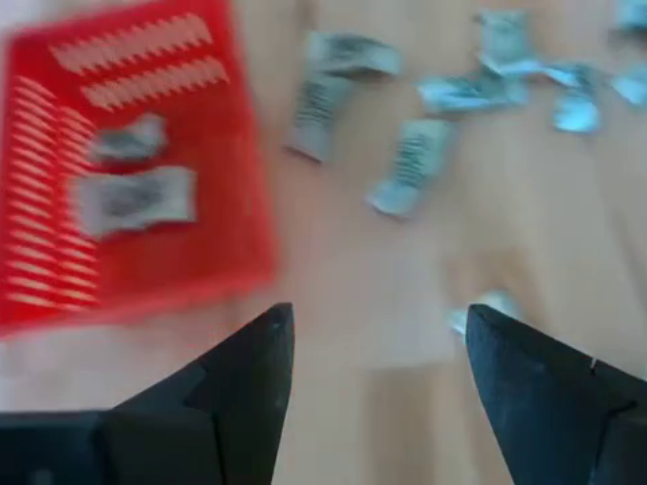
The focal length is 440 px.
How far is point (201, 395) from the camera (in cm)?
6.2
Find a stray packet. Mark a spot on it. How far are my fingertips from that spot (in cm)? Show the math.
Where the fingertips would meet: pixel (382, 323), depth ≈ 11.0 cm
Stray packet: pixel (426, 134), depth ≈ 22.8 cm
Forward = object depth − fingertip depth = 22.8 − 11.0 = 11.8 cm
Right of the fingertips ≈ 3.4 cm
Down from the fingertips ≈ -7.8 cm
Straight-line distance = √(forward² + right² + down²) = √(11.8² + 3.4² + (-7.8)²) = 14.5 cm
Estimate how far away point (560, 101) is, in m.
0.229
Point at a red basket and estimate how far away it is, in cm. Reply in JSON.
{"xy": [120, 62], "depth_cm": 22.6}
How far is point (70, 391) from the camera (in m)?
0.202
